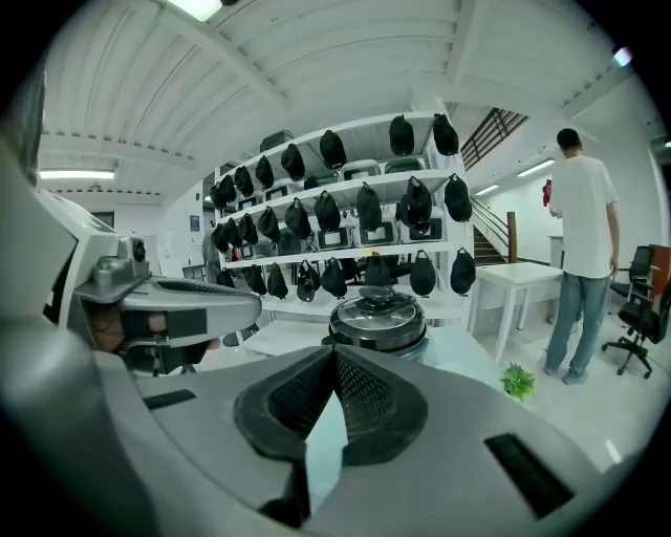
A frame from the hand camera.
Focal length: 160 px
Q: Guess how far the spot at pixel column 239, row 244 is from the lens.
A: about 1264 millimeters
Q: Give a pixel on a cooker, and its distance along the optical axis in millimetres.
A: column 379, row 321, 337 millimeters
